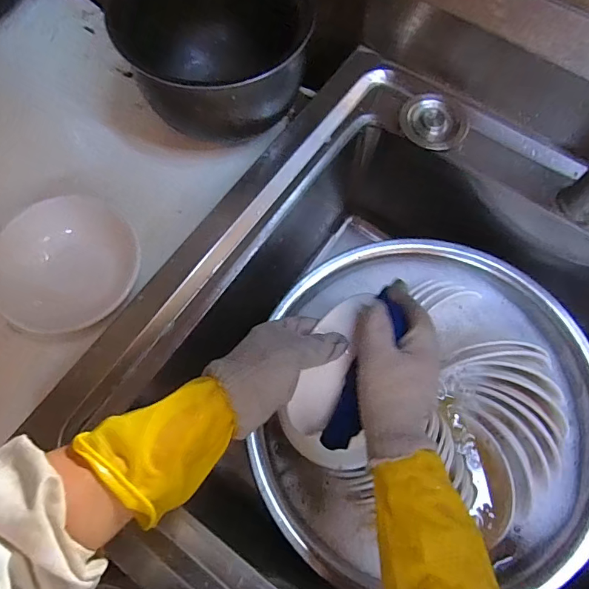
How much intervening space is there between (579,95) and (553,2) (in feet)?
0.339

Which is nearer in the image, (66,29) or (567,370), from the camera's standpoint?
(567,370)

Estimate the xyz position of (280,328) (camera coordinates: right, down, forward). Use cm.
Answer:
(-1.3, 3.1, 40.1)

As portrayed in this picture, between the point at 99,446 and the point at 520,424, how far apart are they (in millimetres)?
502

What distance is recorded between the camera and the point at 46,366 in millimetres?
503

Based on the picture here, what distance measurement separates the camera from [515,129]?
54.9cm

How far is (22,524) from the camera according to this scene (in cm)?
25.7

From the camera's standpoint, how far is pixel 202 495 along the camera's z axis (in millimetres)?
637

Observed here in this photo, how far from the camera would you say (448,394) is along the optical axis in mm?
585

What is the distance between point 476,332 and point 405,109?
1.063ft

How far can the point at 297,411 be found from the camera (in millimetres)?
425

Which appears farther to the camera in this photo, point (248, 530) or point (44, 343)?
point (248, 530)

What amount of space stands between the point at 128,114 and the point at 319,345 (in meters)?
0.485

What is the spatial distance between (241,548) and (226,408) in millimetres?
387

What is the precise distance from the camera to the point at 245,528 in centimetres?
63.3

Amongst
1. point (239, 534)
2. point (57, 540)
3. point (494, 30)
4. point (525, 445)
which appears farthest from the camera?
point (239, 534)

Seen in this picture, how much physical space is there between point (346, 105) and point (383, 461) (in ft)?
1.465

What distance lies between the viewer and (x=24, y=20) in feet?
2.197

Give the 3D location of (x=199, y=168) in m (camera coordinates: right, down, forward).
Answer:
(-0.132, -0.175, 0.603)

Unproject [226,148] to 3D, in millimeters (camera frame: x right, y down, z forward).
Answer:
(-97, -210, 624)

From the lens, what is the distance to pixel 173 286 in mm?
489

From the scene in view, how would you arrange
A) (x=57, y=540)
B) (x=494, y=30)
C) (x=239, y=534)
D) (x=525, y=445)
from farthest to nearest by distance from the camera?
(x=239, y=534) → (x=525, y=445) → (x=494, y=30) → (x=57, y=540)

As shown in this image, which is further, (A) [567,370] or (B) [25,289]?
(A) [567,370]
